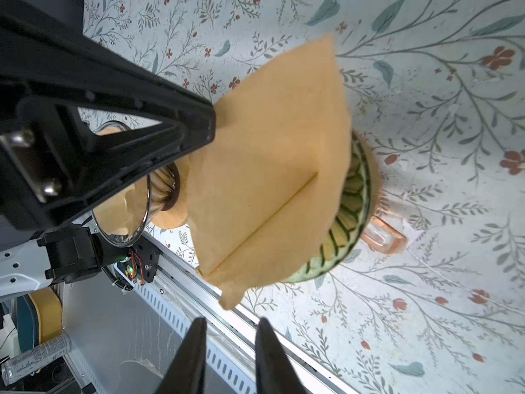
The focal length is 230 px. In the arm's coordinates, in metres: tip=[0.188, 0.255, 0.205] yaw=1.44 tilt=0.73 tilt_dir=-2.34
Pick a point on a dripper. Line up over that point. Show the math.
Dripper: at (352, 198)
Spot straight below the gripper: (331, 238)
Gap right in the picture ≈ 0.038 m
Gap up in the picture ≈ 0.049 m
Picture right, in the arm's axes = (cos(yaw), sin(yaw)) = (cos(1.44), sin(1.44)) = (0.130, 0.991)
Picture up, in the arm's axes = (-sin(yaw), cos(yaw)) = (-0.991, 0.130)
Move = gap right × picture right + gap up × picture up = 0.038 × (0.130, 0.991) + 0.049 × (-0.991, 0.130) = (-0.044, 0.044) m
Goal = tip + move = (0.188, 0.255) + (-0.044, 0.044) = (0.144, 0.299) m
Distance to move = √((-0.044)² + 0.044²) = 0.062 m
Lined up already (within 0.02 m)? 0.062 ≥ 0.02, so no
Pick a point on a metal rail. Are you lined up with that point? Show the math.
Metal rail: at (185, 294)
Spot straight below the gripper: (331, 238)
Gap right in the picture ≈ -0.235 m
Gap up in the picture ≈ -0.122 m
Picture right, in the arm's axes = (cos(yaw), sin(yaw)) = (cos(1.44), sin(1.44)) = (0.130, 0.991)
Picture up, in the arm's axes = (-sin(yaw), cos(yaw)) = (-0.991, 0.130)
Move = gap right × picture right + gap up × picture up = -0.235 × (0.130, 0.991) + (-0.122) × (-0.991, 0.130) = (0.090, -0.249) m
Goal = tip + move = (0.188, 0.255) + (0.090, -0.249) = (0.278, 0.006) m
Distance to move = √(0.090² + (-0.249)²) = 0.265 m
Lined up (within 0.02 m)? 0.265 ≥ 0.02, so no
